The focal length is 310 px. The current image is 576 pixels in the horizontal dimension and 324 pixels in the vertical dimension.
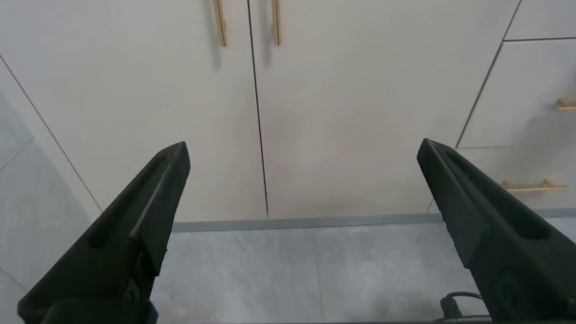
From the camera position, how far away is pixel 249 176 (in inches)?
26.70

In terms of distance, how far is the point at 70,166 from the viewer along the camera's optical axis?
0.64 metres

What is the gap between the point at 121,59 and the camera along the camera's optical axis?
49.2 cm

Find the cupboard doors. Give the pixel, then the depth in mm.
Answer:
[360, 86], 547 mm

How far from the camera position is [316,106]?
0.57 meters

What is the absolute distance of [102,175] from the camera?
658 mm

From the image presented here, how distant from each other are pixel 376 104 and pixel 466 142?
0.23 m

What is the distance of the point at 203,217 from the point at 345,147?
0.39m

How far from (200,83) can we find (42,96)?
282 mm

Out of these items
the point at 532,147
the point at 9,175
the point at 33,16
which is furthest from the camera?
the point at 532,147

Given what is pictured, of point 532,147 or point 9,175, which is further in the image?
point 532,147

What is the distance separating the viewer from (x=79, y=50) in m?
0.48

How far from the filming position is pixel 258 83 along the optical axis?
532 mm

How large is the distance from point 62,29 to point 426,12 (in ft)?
1.81

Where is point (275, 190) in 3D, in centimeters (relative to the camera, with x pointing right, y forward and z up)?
(-3.1, 71.4, -6.5)

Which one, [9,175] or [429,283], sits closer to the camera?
[9,175]

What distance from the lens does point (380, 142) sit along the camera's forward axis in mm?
635

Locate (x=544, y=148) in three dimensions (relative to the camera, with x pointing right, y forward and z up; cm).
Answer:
(55.0, 67.0, 2.8)
